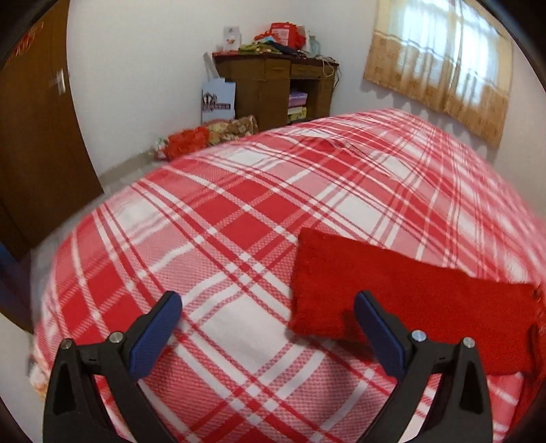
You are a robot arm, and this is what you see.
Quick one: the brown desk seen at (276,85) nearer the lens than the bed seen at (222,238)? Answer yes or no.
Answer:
No
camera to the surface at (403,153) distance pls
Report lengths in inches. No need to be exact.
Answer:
About 14 in
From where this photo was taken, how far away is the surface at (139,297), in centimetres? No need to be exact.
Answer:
About 13 cm
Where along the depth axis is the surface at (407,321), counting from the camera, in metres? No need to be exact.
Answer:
About 0.12 m
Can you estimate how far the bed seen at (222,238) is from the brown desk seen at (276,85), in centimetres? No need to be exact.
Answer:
About 156 cm
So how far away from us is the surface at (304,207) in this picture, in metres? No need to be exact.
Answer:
About 0.21 m
